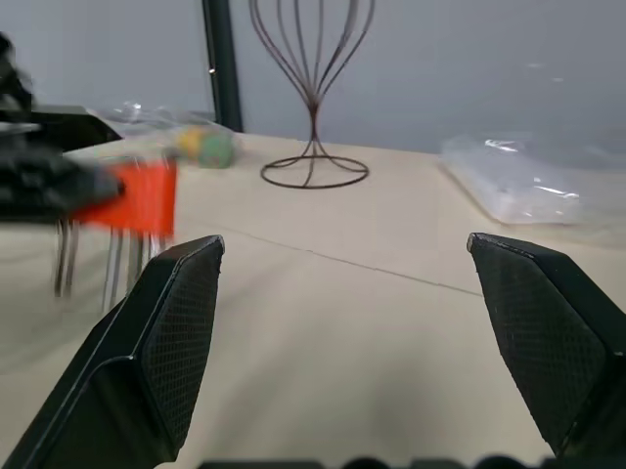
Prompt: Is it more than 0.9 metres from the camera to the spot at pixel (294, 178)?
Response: nope

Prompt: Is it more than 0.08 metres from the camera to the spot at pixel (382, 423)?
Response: yep

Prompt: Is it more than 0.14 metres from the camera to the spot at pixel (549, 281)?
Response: nope

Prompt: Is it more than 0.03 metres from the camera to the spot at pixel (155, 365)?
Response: yep

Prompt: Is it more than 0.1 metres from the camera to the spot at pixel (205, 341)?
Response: nope

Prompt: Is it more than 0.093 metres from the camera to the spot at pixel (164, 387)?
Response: nope

